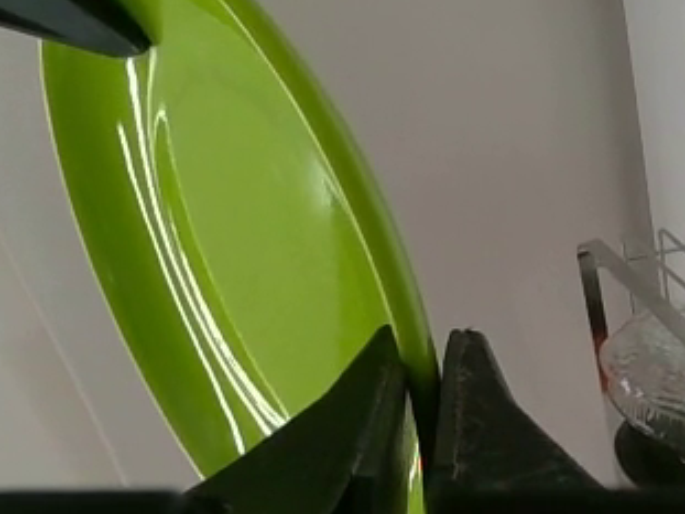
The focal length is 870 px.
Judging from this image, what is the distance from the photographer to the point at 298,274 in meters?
0.194

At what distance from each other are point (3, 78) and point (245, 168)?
54.0 centimetres

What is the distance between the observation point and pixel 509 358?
0.836m

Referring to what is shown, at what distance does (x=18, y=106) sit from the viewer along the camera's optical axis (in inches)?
26.89

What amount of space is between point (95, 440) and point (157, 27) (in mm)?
681

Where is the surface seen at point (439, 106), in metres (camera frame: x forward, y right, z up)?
(0.723, 0.082, 0.126)

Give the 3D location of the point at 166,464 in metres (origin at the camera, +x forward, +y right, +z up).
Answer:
(0.832, -0.160, -0.192)

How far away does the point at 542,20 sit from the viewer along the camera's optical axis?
703 millimetres

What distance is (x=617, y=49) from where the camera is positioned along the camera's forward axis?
2.363 ft

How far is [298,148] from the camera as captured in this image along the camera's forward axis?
6.87 inches

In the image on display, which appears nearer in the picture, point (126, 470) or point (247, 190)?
point (247, 190)

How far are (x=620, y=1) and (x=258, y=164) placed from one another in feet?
1.977

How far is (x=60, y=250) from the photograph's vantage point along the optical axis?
733 millimetres

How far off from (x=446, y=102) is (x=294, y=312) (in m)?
0.550

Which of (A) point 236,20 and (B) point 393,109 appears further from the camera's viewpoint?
(B) point 393,109

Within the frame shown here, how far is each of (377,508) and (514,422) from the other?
0.018 metres

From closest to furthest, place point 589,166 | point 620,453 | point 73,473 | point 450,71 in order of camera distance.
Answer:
point 620,453 → point 450,71 → point 589,166 → point 73,473

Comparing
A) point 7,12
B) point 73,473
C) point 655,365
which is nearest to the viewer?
point 7,12

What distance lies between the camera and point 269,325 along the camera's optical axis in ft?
0.705

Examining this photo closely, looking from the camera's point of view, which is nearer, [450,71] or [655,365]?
[655,365]

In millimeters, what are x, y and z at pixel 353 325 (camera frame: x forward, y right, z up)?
(178, 3, -14)

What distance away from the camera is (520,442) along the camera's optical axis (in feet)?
0.294

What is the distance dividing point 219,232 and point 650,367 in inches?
15.41
